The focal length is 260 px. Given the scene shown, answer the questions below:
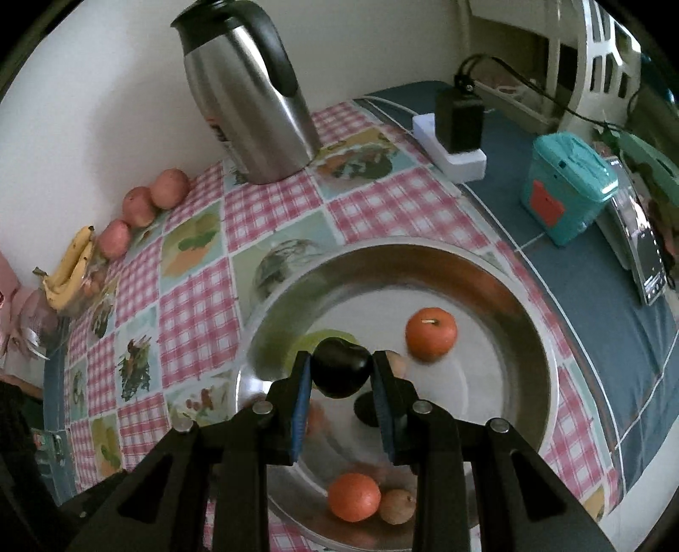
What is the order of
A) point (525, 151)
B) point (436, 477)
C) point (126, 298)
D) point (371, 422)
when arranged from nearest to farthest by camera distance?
point (436, 477), point (371, 422), point (525, 151), point (126, 298)

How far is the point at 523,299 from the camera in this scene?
14.9 cm

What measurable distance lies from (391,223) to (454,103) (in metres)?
0.137

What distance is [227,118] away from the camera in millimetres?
233

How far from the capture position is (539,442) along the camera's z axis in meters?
0.108

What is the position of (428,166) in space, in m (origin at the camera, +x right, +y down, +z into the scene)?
(0.104, -0.145, 0.264)

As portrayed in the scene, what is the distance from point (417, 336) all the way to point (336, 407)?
8.2cm

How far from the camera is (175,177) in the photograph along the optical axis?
0.348 meters

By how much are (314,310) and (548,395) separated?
7.56 inches

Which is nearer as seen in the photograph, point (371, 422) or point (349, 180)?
point (371, 422)

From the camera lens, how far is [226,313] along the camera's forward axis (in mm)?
249

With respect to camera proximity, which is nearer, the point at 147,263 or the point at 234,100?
the point at 234,100

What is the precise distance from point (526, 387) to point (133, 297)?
1.576ft

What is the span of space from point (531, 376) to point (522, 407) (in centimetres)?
2.4

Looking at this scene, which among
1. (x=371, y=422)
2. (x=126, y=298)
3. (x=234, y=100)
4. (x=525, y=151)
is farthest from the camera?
(x=126, y=298)

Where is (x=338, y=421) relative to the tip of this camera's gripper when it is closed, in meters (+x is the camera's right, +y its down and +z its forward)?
(-0.002, 0.062, 0.052)

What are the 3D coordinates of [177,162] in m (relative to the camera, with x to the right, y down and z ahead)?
(-0.299, -0.240, 0.371)

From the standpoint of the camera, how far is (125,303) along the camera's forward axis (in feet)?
1.018

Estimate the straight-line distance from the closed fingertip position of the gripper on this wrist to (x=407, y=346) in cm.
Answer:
7.0

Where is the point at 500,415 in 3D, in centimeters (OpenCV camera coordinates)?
(11.8, 8.9, 14.7)

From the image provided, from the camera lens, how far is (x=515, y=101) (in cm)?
29.2

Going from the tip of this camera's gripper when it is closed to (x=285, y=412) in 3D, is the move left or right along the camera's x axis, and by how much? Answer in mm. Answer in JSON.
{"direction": "left", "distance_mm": 19}

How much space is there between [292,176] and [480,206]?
9.27 inches

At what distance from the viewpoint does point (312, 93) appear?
363mm

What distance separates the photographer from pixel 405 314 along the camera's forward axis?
0.663 ft

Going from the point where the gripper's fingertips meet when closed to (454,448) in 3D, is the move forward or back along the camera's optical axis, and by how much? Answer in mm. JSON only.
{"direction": "back", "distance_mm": 73}

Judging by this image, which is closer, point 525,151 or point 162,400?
point 162,400
